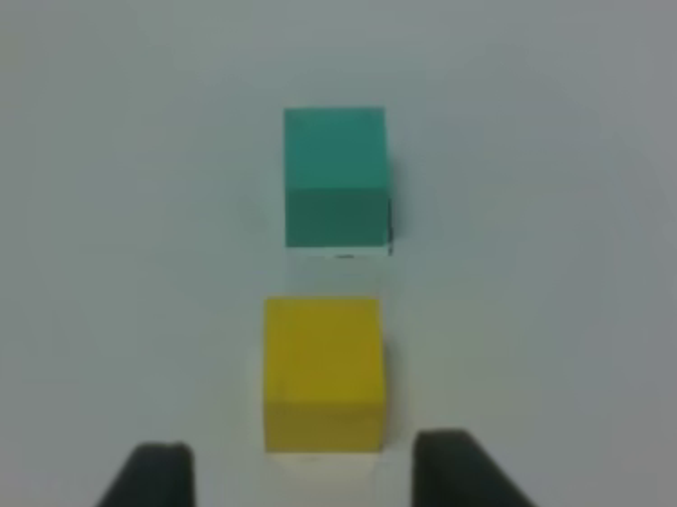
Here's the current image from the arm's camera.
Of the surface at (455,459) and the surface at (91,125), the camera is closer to the surface at (455,459).
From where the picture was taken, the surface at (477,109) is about 49 cm away.
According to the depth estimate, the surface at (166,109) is 49 cm from the camera.
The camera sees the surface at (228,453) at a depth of 39 cm.
